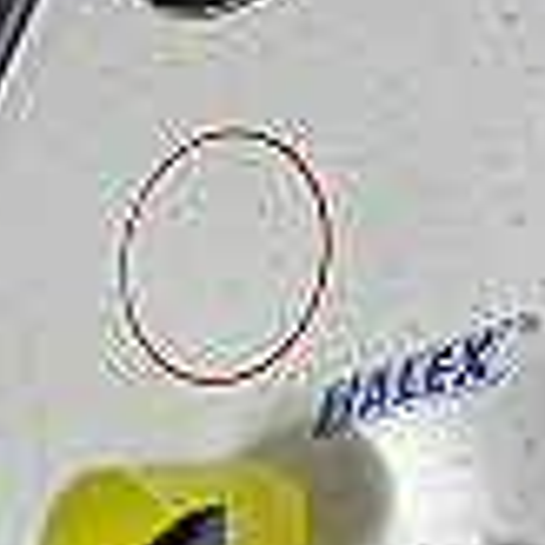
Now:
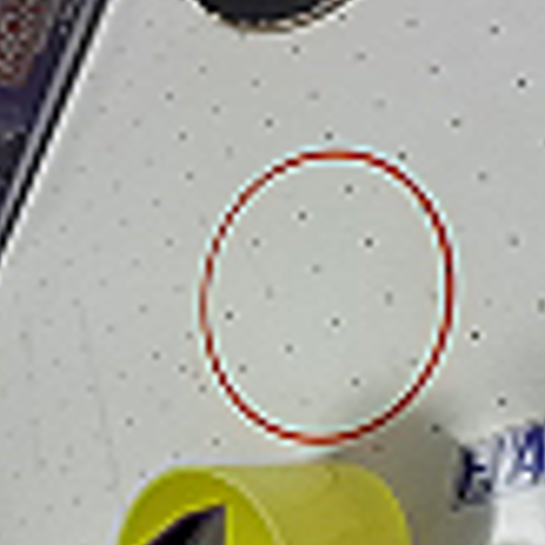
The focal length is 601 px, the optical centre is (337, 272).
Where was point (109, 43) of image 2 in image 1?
[49, 16]
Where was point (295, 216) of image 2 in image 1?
[204, 188]
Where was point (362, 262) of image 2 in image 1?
[257, 230]
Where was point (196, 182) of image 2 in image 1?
[121, 151]
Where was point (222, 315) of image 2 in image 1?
[139, 273]
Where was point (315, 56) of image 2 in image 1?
[231, 44]
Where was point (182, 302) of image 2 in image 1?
[105, 259]
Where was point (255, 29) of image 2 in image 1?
[181, 15]
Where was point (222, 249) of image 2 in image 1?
[142, 213]
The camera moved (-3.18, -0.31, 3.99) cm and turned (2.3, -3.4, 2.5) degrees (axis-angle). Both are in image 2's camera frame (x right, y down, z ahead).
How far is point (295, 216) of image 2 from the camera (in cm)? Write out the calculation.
Same point in image 1: (204, 188)
Lens distortion: small
Without the rotation = (204, 188) rotated by (-2.3, 3.4, -2.5) degrees = (239, 218)
Shift in x = 239 - 295 = -56 px
Pixels from centre = 239 - 337 = -98 px
Depth = (focal length * move right - pixels from centre * move ahead) / shift = (601 * (-3.18) - (-98) * 3.99) / (-56) = (-1911.18 - (-391.02)) / (-56) = -1520.16 / (-56) = 27.1 cm
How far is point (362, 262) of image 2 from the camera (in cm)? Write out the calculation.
Same point in image 1: (257, 230)
Lens distortion: small
Without the rotation = (257, 230) rotated by (-2.3, 3.4, -2.5) degrees = (292, 257)
Shift in x = 292 - 362 = -70 px
Pixels from centre = 292 - 337 = -45 px
Depth = (focal length * move right - pixels from centre * move ahead) / shift = (601 * (-3.18) - (-45) * 3.99) / (-70) = (-1911.18 - (-179.55)) / (-70) = -1731.63 / (-70) = 24.7 cm
